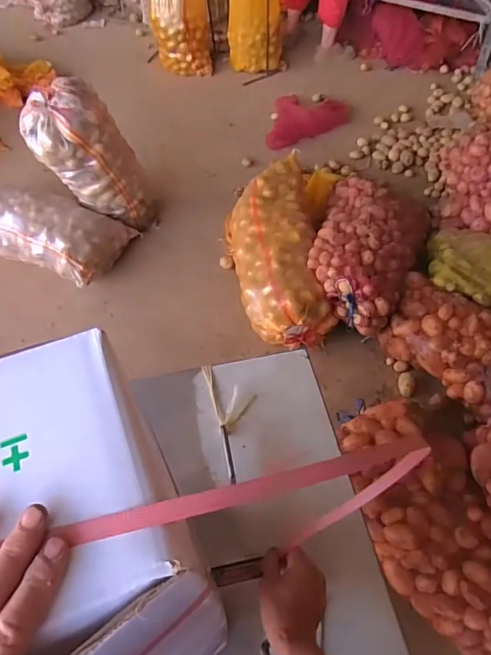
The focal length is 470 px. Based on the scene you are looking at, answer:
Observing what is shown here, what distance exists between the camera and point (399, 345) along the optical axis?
159.0 cm

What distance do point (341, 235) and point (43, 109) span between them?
108.5cm

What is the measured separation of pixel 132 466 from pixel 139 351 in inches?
57.81

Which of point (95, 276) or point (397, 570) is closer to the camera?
point (397, 570)

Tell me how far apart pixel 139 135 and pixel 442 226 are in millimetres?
1619

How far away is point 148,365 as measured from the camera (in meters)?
1.66

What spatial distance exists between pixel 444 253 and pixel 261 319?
0.74m

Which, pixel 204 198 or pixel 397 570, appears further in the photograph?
pixel 204 198

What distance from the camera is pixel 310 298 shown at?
153.6 centimetres

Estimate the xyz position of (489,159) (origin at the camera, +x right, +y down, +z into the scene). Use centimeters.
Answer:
(94.8, -65.0, 182.3)

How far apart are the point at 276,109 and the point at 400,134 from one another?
27.48 inches

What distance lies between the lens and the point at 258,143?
2436 mm

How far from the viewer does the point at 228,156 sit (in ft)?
7.82

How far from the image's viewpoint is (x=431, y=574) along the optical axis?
1.14m

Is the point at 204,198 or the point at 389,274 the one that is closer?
the point at 389,274

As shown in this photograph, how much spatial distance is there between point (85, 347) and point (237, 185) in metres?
2.04

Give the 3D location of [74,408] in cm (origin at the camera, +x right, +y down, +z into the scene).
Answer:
(-10.8, 5.1, 29.5)

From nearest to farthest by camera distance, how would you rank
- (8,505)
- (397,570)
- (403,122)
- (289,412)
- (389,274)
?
1. (8,505)
2. (289,412)
3. (397,570)
4. (389,274)
5. (403,122)

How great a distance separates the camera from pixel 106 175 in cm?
175.0

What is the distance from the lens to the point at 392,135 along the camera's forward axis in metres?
2.39

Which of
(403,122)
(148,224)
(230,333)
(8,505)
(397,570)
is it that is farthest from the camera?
(403,122)

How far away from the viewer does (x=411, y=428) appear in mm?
1248

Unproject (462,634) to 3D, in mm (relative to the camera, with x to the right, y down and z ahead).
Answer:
(497, 703, 1078)
